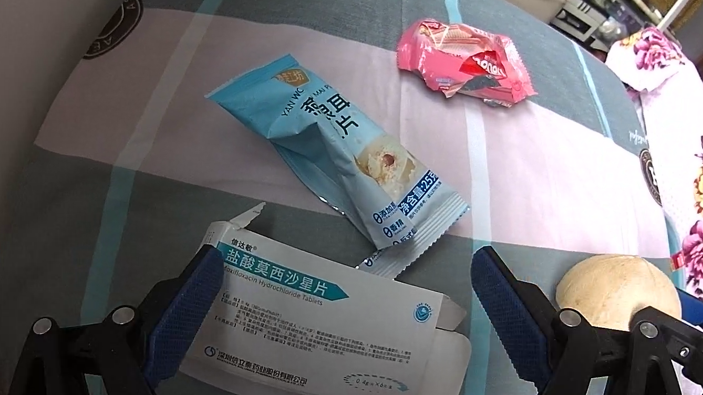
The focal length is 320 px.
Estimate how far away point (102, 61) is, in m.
0.171
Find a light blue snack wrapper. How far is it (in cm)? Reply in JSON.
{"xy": [338, 152], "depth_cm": 13.7}
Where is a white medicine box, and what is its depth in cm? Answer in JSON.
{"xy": [322, 338], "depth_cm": 12.0}
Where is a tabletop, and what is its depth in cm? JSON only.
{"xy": [537, 157], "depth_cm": 22.7}
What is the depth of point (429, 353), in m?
0.128
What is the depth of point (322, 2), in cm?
24.0
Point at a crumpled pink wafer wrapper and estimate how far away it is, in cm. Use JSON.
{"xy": [465, 63], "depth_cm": 21.1}
